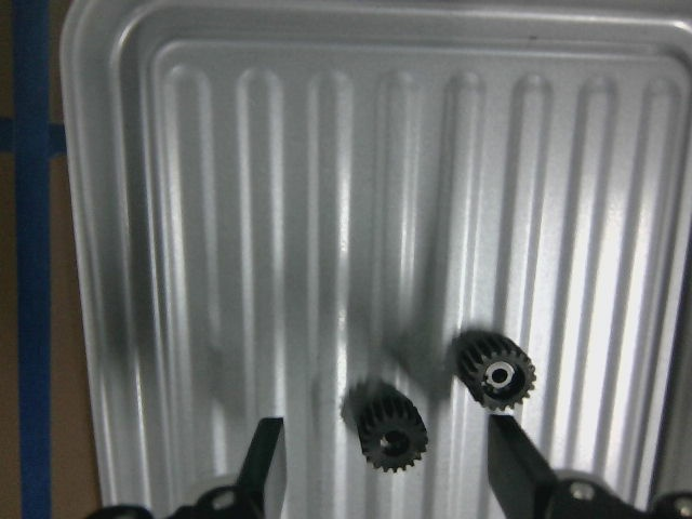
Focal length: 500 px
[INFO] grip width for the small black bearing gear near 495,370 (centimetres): 2.4
